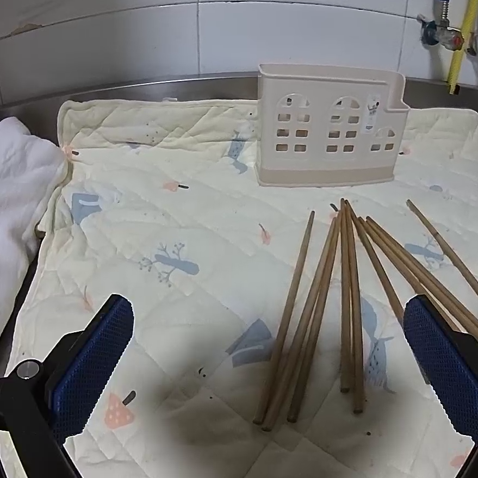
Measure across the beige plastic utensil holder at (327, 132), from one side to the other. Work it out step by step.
Physical size ≈ 15.9 cm
Opposite edges: (331, 185), (334, 65)
Size in the image = √((334 - 331)² + (185 - 65)²) = 120 px
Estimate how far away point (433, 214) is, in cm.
39.0
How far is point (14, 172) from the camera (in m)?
0.313
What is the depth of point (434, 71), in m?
0.534
